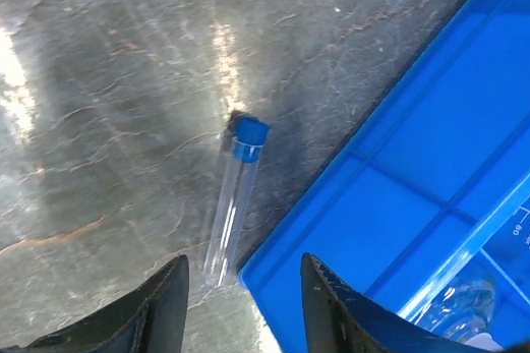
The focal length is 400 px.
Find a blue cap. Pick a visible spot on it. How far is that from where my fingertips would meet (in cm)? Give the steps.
Where the fingertips would meet: at (244, 262), depth ≈ 14.9 cm
Blue cap: at (250, 131), depth ≈ 16.4 cm
Ahead = object depth - fingertip depth = 16.4 - 14.9 = 1.5 cm
Right of the fingertips ≈ 0.2 cm
Down from the fingertips ≈ -5.2 cm
Distance = sqrt(ahead^2 + right^2 + down^2) = sqrt(1.5^2 + 0.2^2 + (-5.2)^2) = 5.4 cm
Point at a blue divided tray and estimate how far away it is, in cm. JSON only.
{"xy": [468, 136], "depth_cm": 14.3}
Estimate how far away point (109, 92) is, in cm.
14.7
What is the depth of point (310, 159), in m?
0.191
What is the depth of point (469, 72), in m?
0.158
